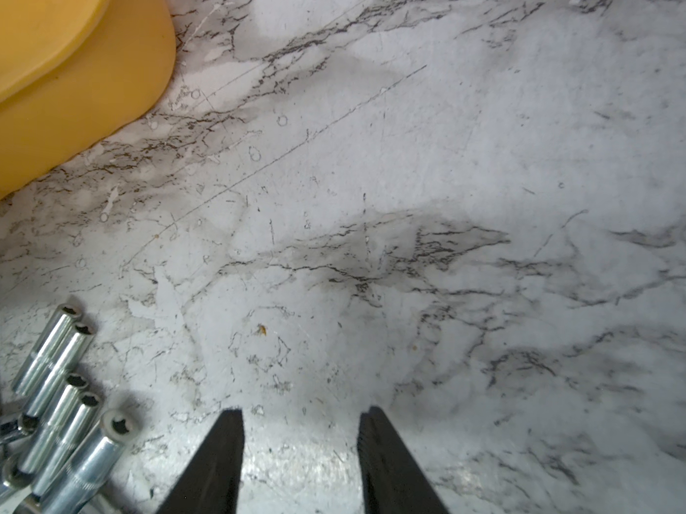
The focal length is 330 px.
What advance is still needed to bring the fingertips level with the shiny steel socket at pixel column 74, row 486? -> Roughly 2.8 centimetres
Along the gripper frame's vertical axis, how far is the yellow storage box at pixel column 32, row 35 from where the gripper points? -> 10.5 centimetres up
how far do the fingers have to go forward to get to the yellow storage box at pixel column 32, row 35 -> Roughly 18.0 centimetres
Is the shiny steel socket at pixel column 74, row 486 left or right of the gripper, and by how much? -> 10.8 centimetres to the left
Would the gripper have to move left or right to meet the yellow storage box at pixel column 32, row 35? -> Left
